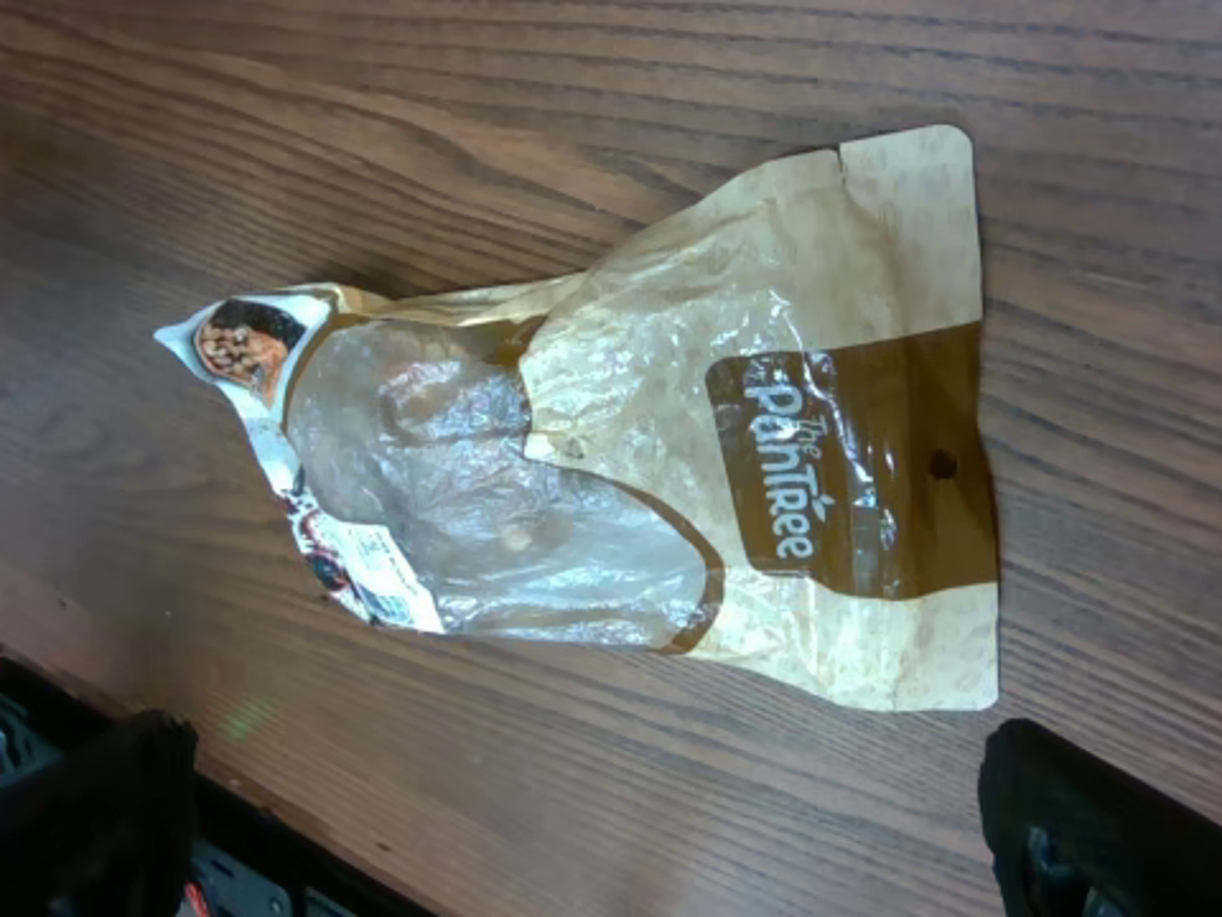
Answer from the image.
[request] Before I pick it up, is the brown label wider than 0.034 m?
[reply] yep
